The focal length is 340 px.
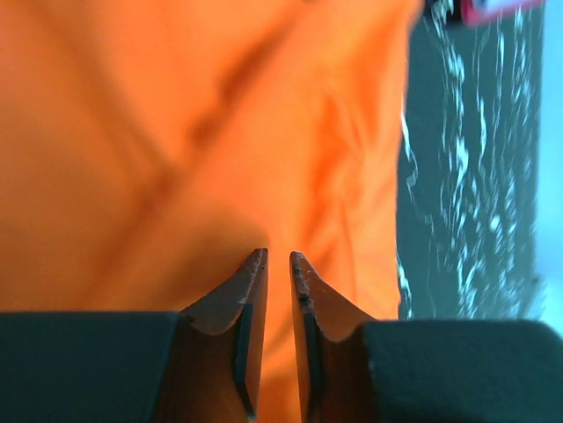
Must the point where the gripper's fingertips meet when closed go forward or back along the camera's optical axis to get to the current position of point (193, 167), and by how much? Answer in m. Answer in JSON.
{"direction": "back", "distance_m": 0.028}

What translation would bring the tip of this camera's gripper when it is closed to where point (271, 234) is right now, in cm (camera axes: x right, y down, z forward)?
(-0.3, -1.0, 0.2)

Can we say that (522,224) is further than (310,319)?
Yes

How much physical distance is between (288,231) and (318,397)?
0.10 m

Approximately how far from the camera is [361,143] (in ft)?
0.58

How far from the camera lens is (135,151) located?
0.363ft

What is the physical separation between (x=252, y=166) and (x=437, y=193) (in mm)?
206

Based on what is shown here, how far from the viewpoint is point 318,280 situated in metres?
0.11

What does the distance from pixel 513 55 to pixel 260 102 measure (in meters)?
0.37

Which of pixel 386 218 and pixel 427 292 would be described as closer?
pixel 386 218

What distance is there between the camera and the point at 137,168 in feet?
0.37

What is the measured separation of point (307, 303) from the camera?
0.09 meters

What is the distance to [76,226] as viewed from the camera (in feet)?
0.34

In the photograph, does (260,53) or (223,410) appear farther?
(260,53)

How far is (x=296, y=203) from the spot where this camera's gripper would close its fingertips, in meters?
0.03

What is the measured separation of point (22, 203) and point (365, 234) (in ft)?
0.53

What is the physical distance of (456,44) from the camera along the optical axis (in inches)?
10.77

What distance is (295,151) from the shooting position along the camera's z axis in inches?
6.12

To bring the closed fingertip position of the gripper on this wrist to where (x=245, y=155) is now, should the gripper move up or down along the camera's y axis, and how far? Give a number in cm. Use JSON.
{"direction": "up", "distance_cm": 4.3}

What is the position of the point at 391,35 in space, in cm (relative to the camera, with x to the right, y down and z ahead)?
(5.8, -9.4, 17.9)

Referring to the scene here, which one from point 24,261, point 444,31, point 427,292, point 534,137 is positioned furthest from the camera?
point 534,137

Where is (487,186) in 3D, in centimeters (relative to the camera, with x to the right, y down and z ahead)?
(22.1, -3.1, 36.7)

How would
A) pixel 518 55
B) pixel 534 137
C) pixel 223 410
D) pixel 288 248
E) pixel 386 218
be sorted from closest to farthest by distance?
pixel 223 410 → pixel 288 248 → pixel 386 218 → pixel 518 55 → pixel 534 137

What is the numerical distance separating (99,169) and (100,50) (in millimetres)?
35

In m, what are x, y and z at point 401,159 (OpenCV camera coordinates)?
(0.083, -0.038, 0.241)

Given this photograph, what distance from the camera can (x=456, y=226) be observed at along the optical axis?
0.32 meters

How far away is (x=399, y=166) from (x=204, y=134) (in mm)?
160
